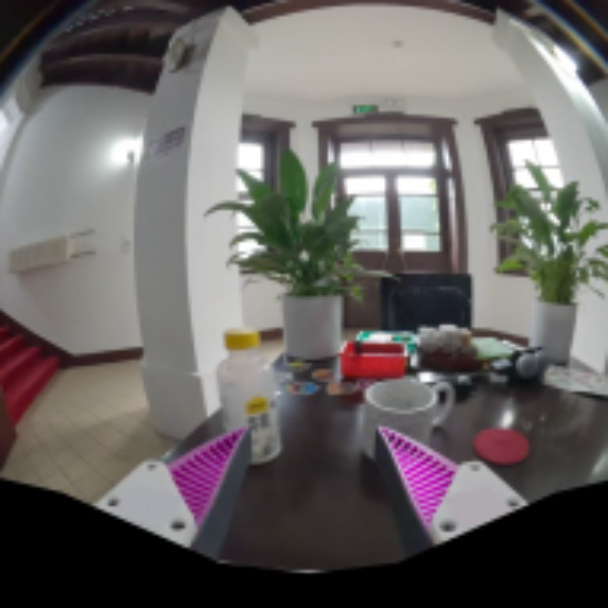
Which is further off, the dark table at x=335, y=491 or the spot at pixel x=307, y=329? Use a full sentence. Of the dark table at x=335, y=491 and the spot at pixel x=307, y=329, the one farther from the camera is the spot at pixel x=307, y=329.
Where along the depth axis is the spot at pixel x=491, y=444, counting from the camera? Use a full sentence. The spot at pixel x=491, y=444 has a depth from the camera of 276 mm.
Which sits further from the lens, the spot at pixel x=278, y=329 or the spot at pixel x=205, y=488? Use a full sentence. Of the spot at pixel x=205, y=488 and the spot at pixel x=278, y=329, the more distant from the viewpoint is the spot at pixel x=278, y=329.
Report the depth value at the spot at pixel x=125, y=243. Use a full sentence. The spot at pixel x=125, y=243 appears at a camera distance of 2821 mm.
Determine the distance from the spot at pixel x=125, y=243 to the dark table at x=335, y=491. Use a full sentence. The actual distance between the spot at pixel x=125, y=243 and the dark table at x=335, y=491 is close to 3517 mm.
What's the length of the vector from the spot at pixel x=405, y=230 to the spot at pixel x=307, y=329? Use a full sentence. The Euclidean distance from the spot at pixel x=405, y=230 to the spot at pixel x=307, y=329 measures 3471 mm.
Would you say the spot at pixel x=144, y=380 is behind the spot at pixel x=405, y=230, depth-wise, from the camera's view? (Y/N) N
Let me check the distance from the spot at pixel x=205, y=488 to the spot at pixel x=144, y=380. Use a full sentence. The estimated distance from the spot at pixel x=144, y=380 to the spot at pixel x=205, y=488 is 1751 mm.
